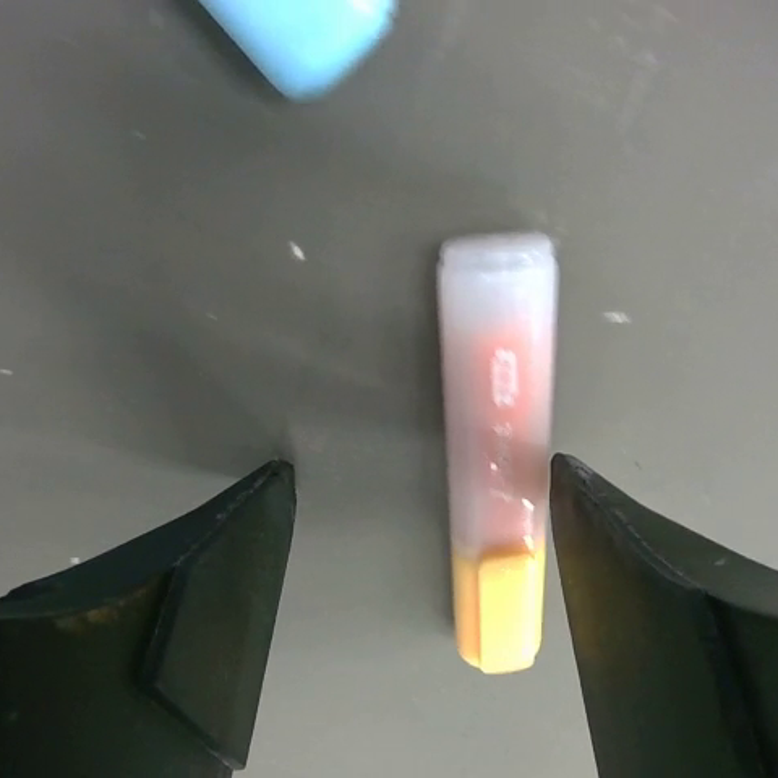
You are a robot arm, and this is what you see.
Need the left-right offset of the light-blue stick located at (x=302, y=33) wrt the fingertips. A rough figure will do.
Around 17mm to the left.
remaining fingertip advance to the light-blue stick located at (x=302, y=33)? A rough figure will do.
I'd say 17mm.
Looking at the image, is the yellow-pink stick located at (x=498, y=446) situated on the gripper's left or right?
Should be right.
